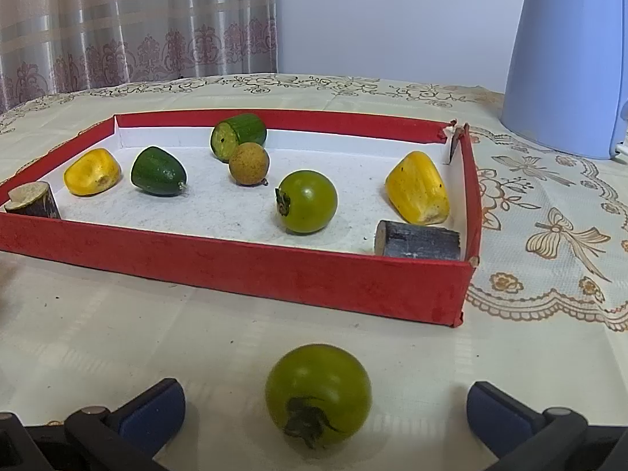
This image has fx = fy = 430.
A pointer held at the longan should indicate the blue electric kettle. Which way in the image does it aim horizontally, right or left?
Right.

Suppose you skip the longan except when it is farther from the camera than the green tomato at pixel x=318, y=394. Do you skip the longan?
No.

Pushing it toward the image centre, which direction does the blue electric kettle go: right or left?
Left.

In OpenGL-style texture coordinates with v = 0 at the bottom of the image, which has the smaller v, the blue electric kettle or the green tomato at pixel x=318, y=394?
The green tomato.

If the photo were a map with north at the top, would the longan be south of the blue electric kettle?
Yes.

